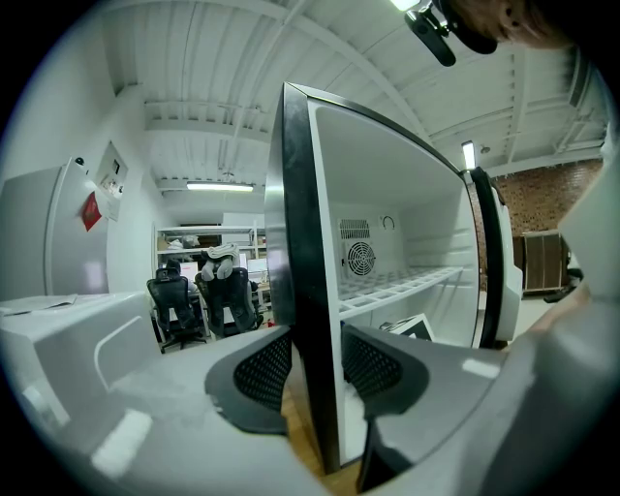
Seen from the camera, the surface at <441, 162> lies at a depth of 18.3 cm.
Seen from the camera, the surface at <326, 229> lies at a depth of 9.8 cm.
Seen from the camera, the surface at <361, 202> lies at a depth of 34.2 cm.
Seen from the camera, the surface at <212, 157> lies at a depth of 190.1 cm.
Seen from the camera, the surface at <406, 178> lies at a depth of 22.9 cm.
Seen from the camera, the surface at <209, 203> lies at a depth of 296.0 cm.
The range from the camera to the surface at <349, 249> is 33.4 cm.
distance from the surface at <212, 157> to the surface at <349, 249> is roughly 286.4 cm
